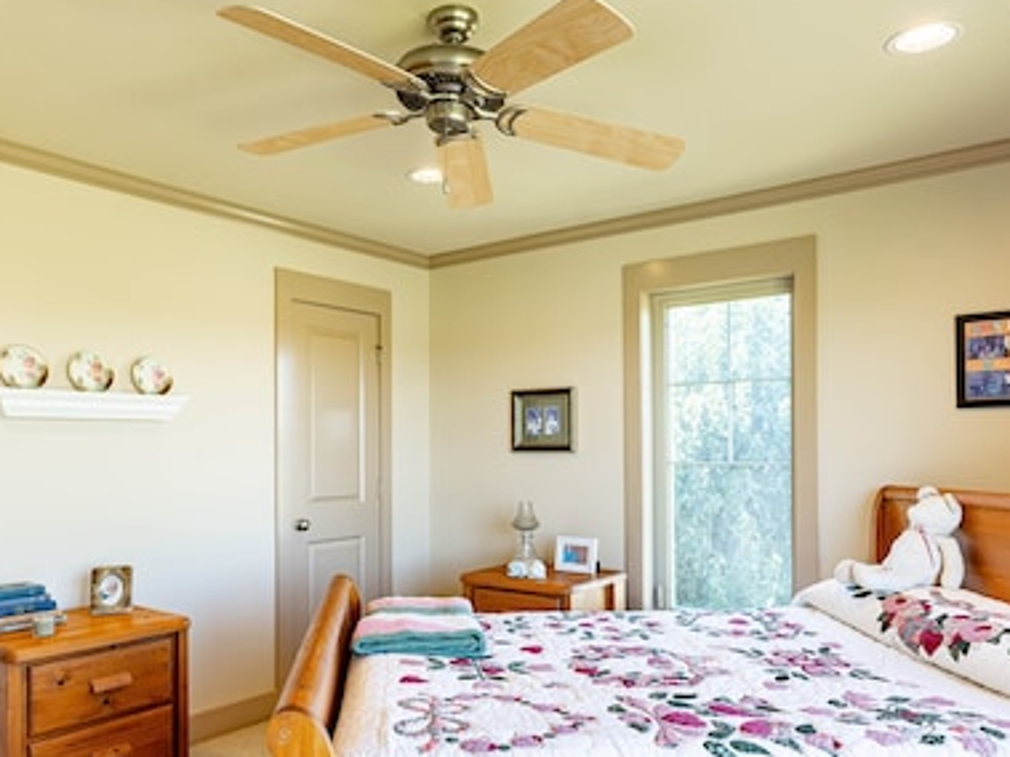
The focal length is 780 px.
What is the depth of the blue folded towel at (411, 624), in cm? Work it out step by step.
Edges: (353, 631), (485, 631)
True size ≈ 37.4 cm
Apparent size = 485 − 353 = 132 px
Distance = focal length × true size / apparent size = 780 × 37.4 / 132 = 221.0 cm
